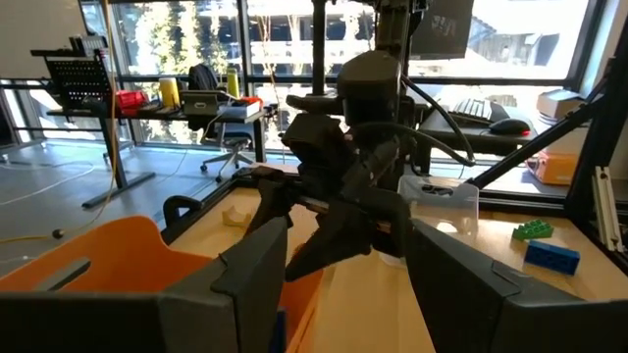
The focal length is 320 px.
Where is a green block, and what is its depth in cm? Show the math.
Position in the image: (535, 229)
Edge pixels: (513, 231), (553, 228)
Span in the image = √((553 - 513)² + (231 - 228)²) = 40 px
Actual span ≈ 6.9 cm
Depth = focal length · actual span / span in the image = 320 · 6.9 / 40 = 55.2 cm
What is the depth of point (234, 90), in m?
2.401
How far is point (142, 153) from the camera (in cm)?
383.9
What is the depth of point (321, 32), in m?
1.130
